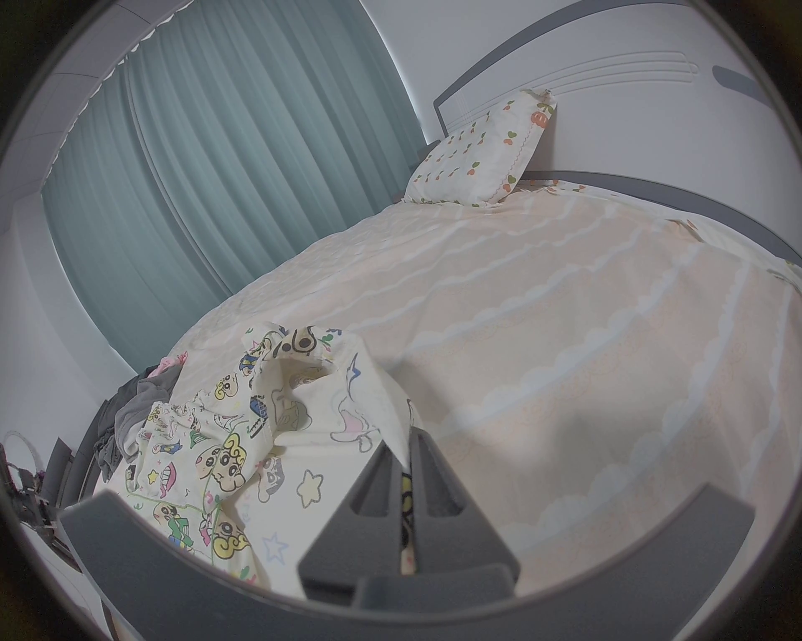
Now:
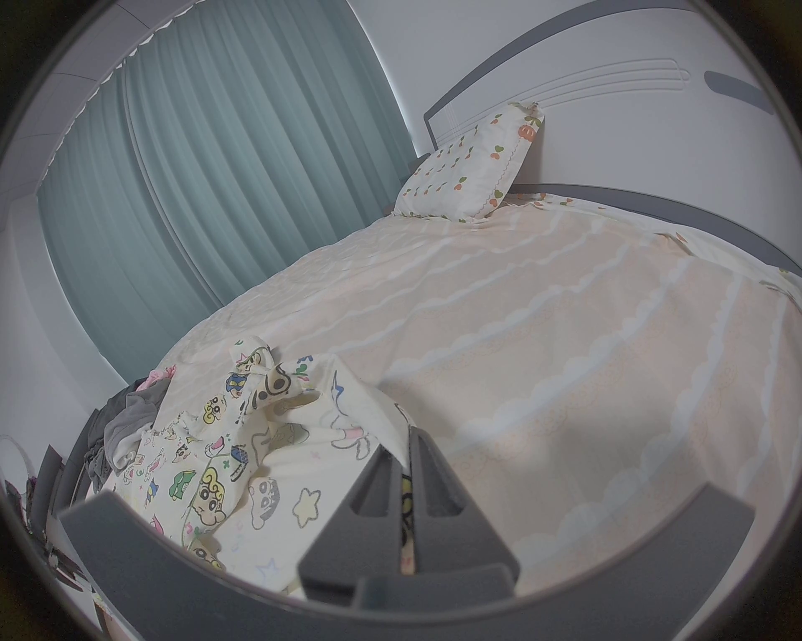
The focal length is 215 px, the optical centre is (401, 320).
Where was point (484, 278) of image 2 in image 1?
[501, 257]
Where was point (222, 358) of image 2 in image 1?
[235, 342]
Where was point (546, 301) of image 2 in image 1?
[564, 278]
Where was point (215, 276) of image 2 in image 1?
[224, 265]
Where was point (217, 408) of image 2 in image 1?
[227, 385]
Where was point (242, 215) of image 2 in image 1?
[251, 204]
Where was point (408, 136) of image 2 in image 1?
[418, 124]
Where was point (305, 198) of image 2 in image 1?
[314, 186]
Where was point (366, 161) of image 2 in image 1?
[375, 149]
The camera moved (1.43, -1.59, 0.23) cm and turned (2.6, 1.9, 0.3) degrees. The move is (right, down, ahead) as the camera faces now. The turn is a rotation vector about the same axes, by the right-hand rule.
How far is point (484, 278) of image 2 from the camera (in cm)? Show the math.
Match in image 1: (501, 257)
Lens distortion: too large to triangulate
Depth ≈ 25.8 cm
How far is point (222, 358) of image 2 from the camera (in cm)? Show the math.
Match in image 1: (235, 342)
Lens distortion: too large to triangulate
Depth ≈ 39.7 cm
